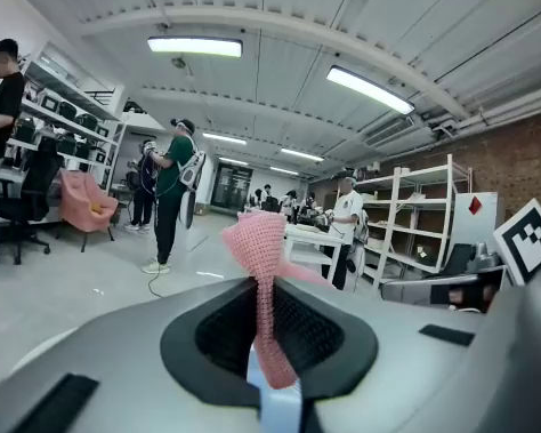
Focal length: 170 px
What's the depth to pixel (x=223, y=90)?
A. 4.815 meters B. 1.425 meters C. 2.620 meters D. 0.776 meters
C
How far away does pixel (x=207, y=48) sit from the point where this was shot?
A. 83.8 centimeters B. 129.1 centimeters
B
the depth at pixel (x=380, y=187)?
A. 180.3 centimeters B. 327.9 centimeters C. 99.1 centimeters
B
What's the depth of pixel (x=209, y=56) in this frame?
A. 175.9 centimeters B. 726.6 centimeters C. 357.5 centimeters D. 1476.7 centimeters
A
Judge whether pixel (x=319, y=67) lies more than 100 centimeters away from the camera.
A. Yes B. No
A
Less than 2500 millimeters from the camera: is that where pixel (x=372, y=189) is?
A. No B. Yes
A
